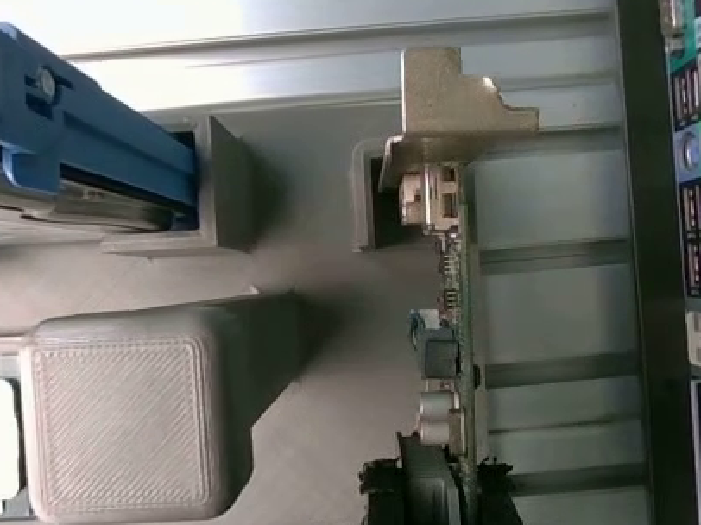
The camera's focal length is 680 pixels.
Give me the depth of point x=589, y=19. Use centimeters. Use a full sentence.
The depth of point x=589, y=19 is 23.2 cm.
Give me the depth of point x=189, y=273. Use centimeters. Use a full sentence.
The depth of point x=189, y=273 is 23.7 cm.
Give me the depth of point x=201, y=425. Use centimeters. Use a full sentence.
The depth of point x=201, y=425 is 9.2 cm.
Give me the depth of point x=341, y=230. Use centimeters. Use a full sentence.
The depth of point x=341, y=230 is 23.4 cm.
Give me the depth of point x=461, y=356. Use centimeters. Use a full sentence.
The depth of point x=461, y=356 is 15.0 cm.
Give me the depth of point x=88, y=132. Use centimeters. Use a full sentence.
The depth of point x=88, y=132 is 12.9 cm.
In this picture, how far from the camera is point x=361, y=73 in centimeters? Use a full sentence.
The camera sees point x=361, y=73 at a depth of 23.9 cm.
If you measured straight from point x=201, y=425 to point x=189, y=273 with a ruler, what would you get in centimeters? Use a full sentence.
Measured point to point, point x=201, y=425 and point x=189, y=273 are 14.9 cm apart.
